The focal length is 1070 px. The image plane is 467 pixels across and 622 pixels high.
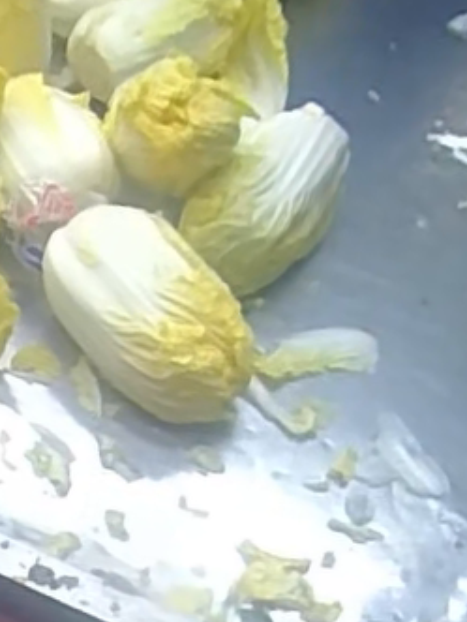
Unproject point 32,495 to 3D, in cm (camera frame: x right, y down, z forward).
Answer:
(-10.1, 9.3, 52.6)

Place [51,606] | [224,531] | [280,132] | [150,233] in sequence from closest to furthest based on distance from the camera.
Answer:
[51,606] < [224,531] < [150,233] < [280,132]

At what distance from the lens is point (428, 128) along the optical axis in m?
0.804

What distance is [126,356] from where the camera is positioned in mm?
551

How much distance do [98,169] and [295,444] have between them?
0.198m

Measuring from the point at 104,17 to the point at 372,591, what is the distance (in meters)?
0.444

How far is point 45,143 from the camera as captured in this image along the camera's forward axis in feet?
2.058

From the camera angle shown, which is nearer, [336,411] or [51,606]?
[51,606]

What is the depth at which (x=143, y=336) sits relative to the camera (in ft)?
1.778

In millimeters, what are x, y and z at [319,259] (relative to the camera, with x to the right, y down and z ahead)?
(52, -31, 678)

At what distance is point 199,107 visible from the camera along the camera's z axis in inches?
23.56

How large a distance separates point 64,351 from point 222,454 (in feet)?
0.353

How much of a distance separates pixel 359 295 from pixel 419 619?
0.727ft

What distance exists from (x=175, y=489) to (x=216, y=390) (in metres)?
0.056

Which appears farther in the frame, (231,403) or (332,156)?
(332,156)

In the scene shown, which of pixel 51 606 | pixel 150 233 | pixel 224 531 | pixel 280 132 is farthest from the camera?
pixel 280 132

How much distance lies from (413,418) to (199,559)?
0.156 meters

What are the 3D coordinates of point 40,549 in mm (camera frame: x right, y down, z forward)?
(-90, 112, 485)

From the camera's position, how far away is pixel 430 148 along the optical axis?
2.581 ft

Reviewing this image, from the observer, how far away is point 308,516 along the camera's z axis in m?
0.549

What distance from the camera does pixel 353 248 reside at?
696mm

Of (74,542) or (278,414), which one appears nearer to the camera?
(74,542)

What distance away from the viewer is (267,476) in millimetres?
565
